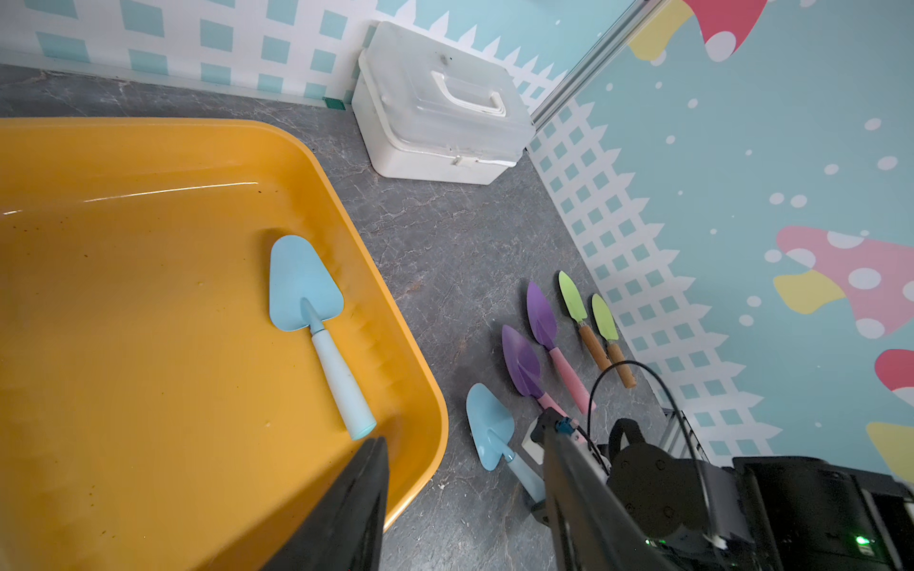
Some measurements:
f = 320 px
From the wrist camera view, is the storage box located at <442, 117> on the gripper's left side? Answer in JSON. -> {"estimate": true}
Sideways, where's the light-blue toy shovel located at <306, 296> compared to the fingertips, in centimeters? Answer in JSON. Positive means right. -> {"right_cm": -16.3}
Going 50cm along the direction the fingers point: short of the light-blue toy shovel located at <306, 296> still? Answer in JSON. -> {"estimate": false}
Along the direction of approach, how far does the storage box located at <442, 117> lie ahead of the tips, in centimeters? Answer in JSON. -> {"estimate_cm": 39.6}
